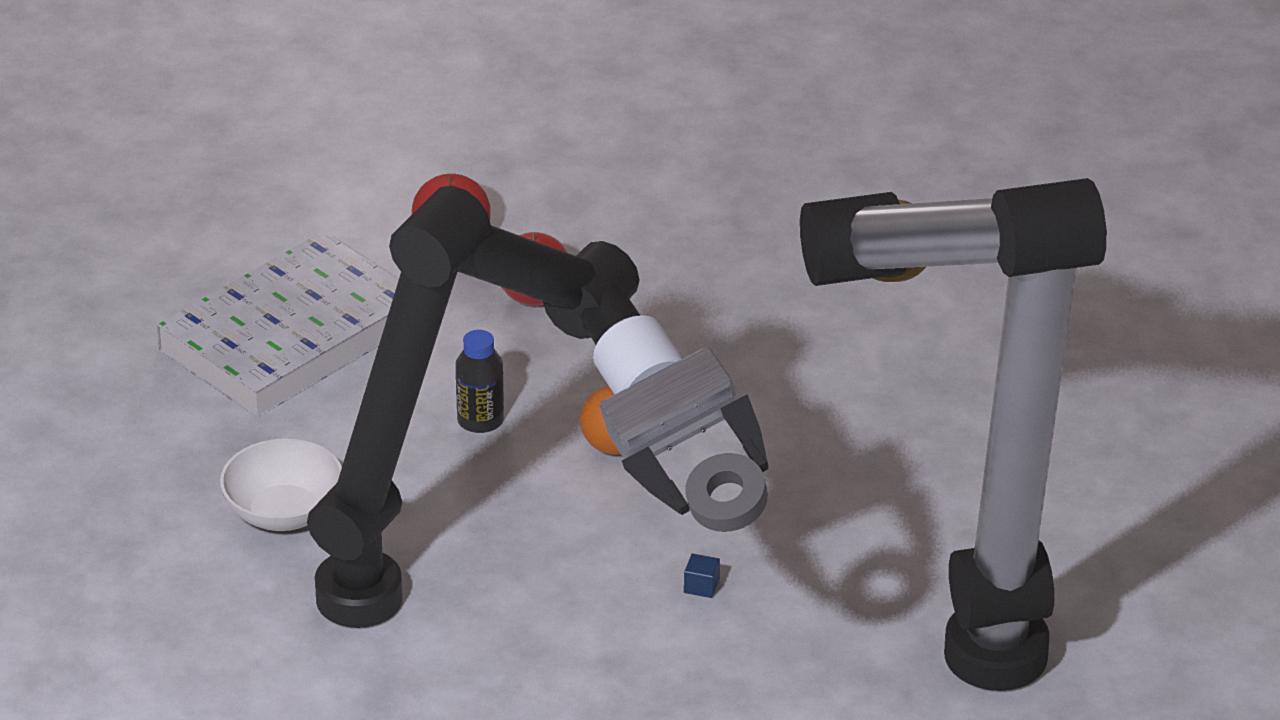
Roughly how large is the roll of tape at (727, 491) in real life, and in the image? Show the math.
Actual size: about 6.8 cm
Endpoints: (688, 503), (764, 481)
Apparent size = sqrt((764 - 688)^2 + (503 - 481)^2) = 79 px
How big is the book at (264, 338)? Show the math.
Actual size: about 22.9 cm
Endpoints: (197, 376), (384, 271)
Apparent size = sqrt((384 - 197)^2 + (376 - 271)^2) = 214 px
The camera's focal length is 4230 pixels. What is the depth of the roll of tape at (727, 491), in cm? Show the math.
Depth = focal length * actual size / apparent size = 4230 * 6.8 / 79 = 364.1 cm
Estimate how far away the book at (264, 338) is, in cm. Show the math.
Depth = focal length * actual size / apparent size = 4230 * 22.9 / 214 = 452.6 cm
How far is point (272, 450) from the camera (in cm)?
411.5
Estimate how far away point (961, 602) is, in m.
3.86
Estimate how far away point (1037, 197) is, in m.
3.53
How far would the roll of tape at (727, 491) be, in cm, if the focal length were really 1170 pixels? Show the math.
Depth = focal length * actual size / apparent size = 1170 * 6.8 / 79 = 100.7 cm
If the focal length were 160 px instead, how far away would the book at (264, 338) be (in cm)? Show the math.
Depth = focal length * actual size / apparent size = 160 * 22.9 / 214 = 17.1 cm
